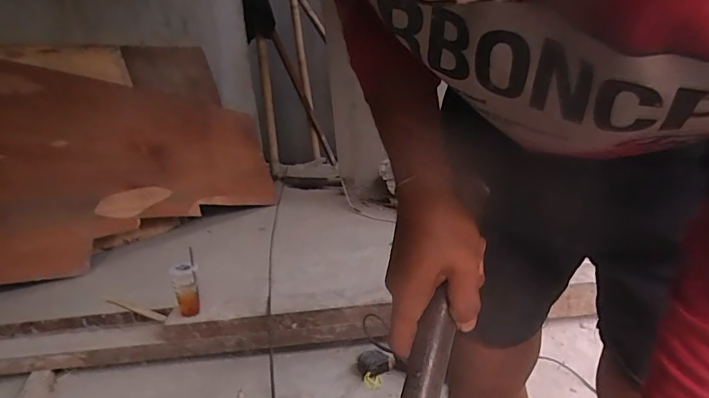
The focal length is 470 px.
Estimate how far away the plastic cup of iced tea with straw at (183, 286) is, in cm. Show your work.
Edge pixels: (189, 246), (184, 316)
True size ≈ 20.8 cm
Size in the image = √((189 - 184)² + (316 - 246)²) = 70 px
Depth = focal length · true size / size in the image = 470 · 20.8 / 70 = 139.7 cm
